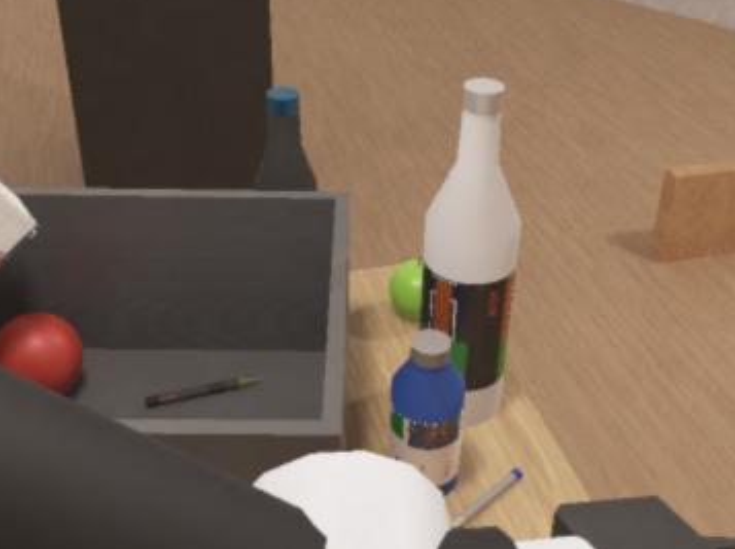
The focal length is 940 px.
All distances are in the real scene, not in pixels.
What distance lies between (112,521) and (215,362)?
1.818 feet

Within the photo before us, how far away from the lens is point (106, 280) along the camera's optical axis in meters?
0.86

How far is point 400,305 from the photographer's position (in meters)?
0.93

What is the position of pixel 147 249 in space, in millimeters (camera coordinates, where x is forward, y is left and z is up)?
(839, 195, 22)

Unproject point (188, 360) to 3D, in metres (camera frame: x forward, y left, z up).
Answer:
(0.889, 0.167, -0.080)

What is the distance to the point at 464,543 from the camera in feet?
1.32

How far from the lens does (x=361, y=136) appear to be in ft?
9.51

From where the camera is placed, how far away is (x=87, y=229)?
2.714 feet

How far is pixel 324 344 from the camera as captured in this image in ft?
2.95

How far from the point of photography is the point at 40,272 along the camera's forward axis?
0.85 meters

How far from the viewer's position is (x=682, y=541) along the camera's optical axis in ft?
1.43

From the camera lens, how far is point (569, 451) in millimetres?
1785

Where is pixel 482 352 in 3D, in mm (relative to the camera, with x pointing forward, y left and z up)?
(781, -95, -64)
